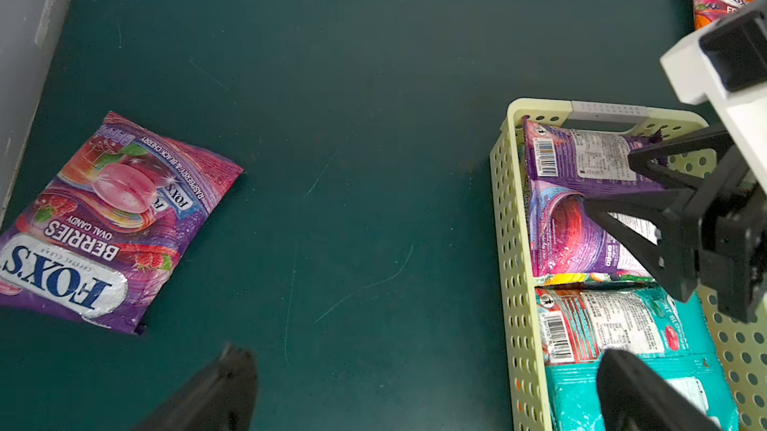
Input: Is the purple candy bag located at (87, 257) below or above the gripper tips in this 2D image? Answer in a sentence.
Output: The purple candy bag located at (87, 257) appears above the gripper tips in the 2D image.
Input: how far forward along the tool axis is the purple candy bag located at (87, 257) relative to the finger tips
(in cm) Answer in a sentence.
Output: Along the gripper's pointing direction, the purple candy bag located at (87, 257) lies ahead of the fingertips by 15.6 cm.
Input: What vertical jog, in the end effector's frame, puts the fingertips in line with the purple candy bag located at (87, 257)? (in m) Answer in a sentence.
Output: In the tool frame, the vertical correction needed to align with the purple candy bag located at (87, 257) is 0.097 m down.
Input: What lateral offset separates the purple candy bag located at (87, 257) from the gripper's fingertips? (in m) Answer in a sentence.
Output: The lateral shift required before the jaws line up with the purple candy bag located at (87, 257) is 0.259 m to the left.
